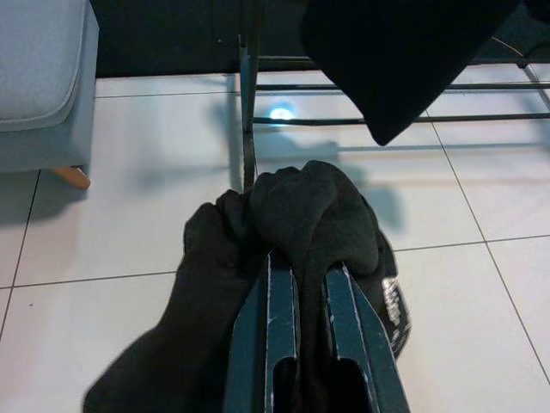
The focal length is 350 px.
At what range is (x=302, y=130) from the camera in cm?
100.6

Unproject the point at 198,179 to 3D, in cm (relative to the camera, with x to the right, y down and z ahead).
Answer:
(-20.2, -6.5, 89.7)

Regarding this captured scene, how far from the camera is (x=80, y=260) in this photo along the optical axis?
776 mm

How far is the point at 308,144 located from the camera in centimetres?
98.1

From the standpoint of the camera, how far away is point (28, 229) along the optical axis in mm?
803

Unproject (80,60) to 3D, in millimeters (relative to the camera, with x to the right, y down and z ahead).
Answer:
(-371, -271, 651)

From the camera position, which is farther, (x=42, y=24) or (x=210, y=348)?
(x=42, y=24)

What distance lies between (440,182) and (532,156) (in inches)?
13.07

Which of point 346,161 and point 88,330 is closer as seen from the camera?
point 88,330

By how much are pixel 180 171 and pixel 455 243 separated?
0.725 metres

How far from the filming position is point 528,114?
1.112 m

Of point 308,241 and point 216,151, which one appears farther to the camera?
point 216,151

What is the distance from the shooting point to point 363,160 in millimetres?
965

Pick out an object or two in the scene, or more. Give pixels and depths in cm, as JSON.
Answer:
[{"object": "bunched black garment", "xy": [301, 224], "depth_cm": 9.6}]

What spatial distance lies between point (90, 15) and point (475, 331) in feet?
3.729

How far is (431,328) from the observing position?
0.757 metres

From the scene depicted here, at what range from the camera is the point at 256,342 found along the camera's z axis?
0.224 ft

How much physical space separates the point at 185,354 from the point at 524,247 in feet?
3.344
